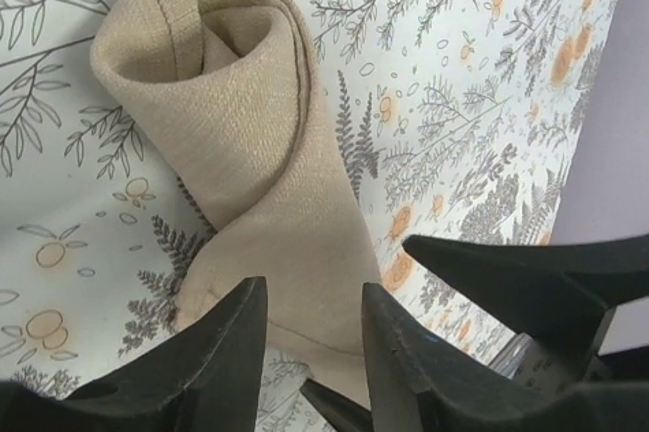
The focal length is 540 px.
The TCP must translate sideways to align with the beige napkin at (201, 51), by 33 millimeters to the left.
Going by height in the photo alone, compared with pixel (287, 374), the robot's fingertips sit higher.
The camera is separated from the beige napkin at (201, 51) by 159 millimeters.
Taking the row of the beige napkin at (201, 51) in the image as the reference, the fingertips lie below it.
